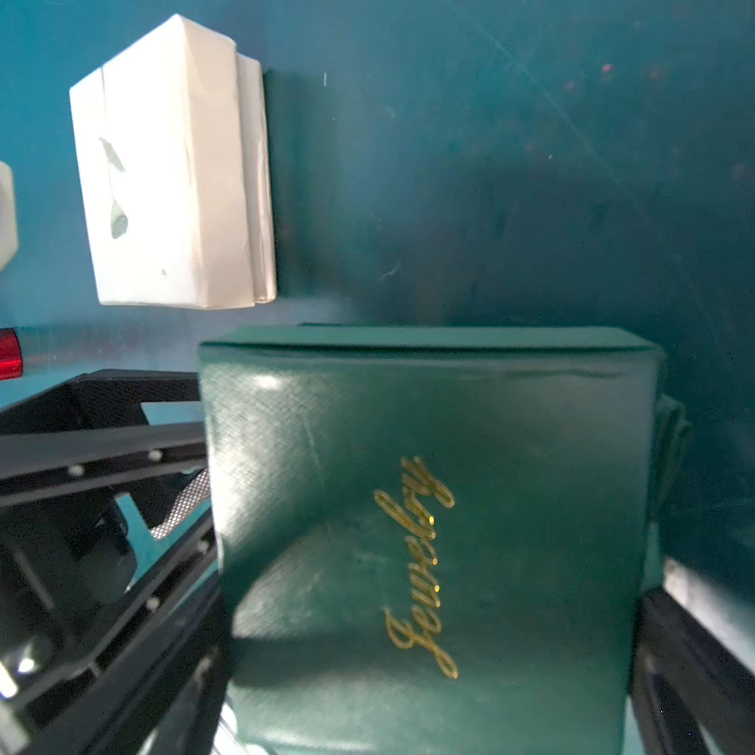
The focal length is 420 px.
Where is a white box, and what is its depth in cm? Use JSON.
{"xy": [171, 108], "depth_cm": 14.1}
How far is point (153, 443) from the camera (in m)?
0.113
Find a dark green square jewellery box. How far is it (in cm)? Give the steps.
Pixel: (435, 480)
Edge pixels: (222, 539), (645, 539)
Size in pixels = 645 - 222 = 423 px
Physical size ~ 7.7 cm
Distance from the camera = focal length * physical size / size in pixels = 420 * 7.7 / 423 = 7.6 cm
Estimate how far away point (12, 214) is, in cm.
12.2
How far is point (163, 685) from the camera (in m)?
0.069
